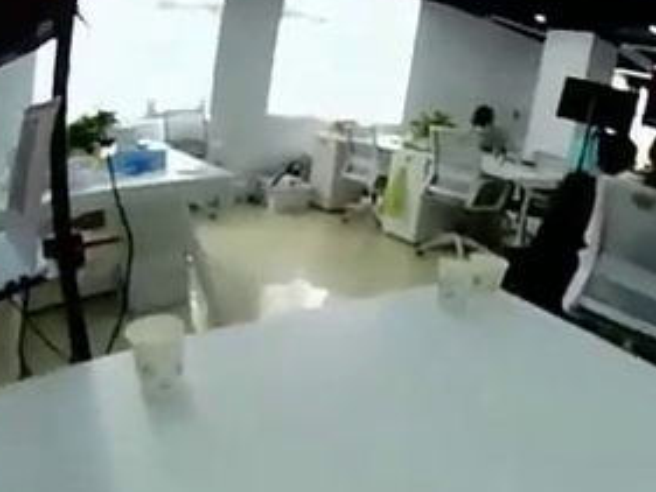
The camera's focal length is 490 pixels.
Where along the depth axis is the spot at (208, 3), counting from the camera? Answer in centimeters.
420.3 centimeters.
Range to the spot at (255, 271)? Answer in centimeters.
319.2 centimeters.
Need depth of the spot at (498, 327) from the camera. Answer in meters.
0.788 meters.
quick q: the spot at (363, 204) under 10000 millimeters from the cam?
Yes.
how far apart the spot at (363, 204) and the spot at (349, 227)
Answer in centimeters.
49.2 centimeters.
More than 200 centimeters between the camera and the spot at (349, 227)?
Yes.
